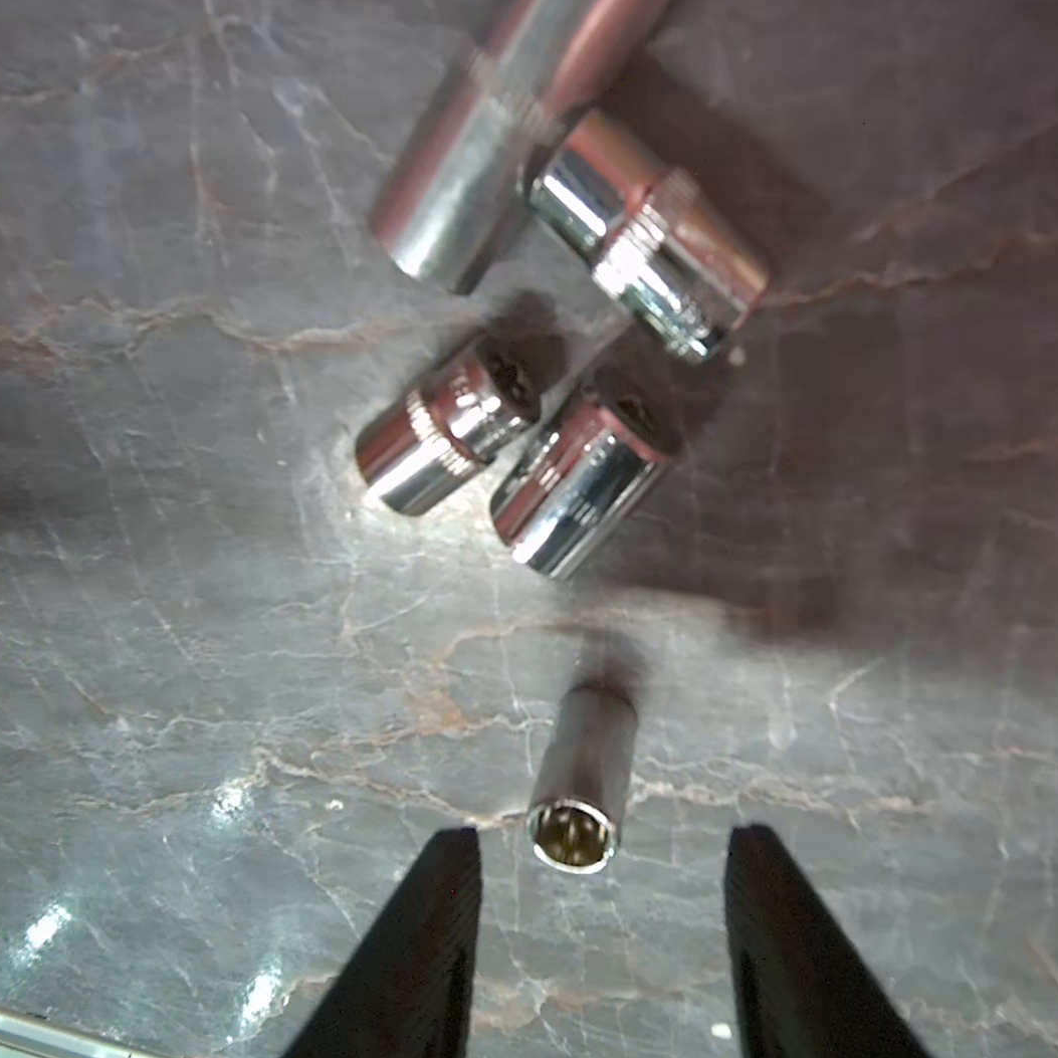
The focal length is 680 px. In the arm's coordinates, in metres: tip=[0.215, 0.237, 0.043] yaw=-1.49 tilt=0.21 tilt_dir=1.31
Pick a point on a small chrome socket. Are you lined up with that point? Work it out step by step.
Small chrome socket: at (581, 777)
Spot straight below the gripper: (616, 775)
Error right in the picture ≈ -0.006 m
Error up in the picture ≈ -0.002 m
Picture right, in the arm's axes = (cos(yaw), sin(yaw)) = (cos(-1.49), sin(-1.49)) = (0.081, -0.997)
Picture up, in the arm's axes = (-sin(yaw), cos(yaw)) = (0.997, 0.081)
Move = error right * picture right + error up * picture up = -0.006 * (0.081, -0.997) + (-0.002) * (0.997, 0.081) = (-0.002, 0.006) m
Target = tip + move = (0.215, 0.237) + (-0.002, 0.006) = (0.213, 0.243) m
Length of the move = sqrt((-0.002)^2 + 0.006^2) = 0.006 m
Lined up (within 0.02 m)? 0.006 < 0.02, so yes
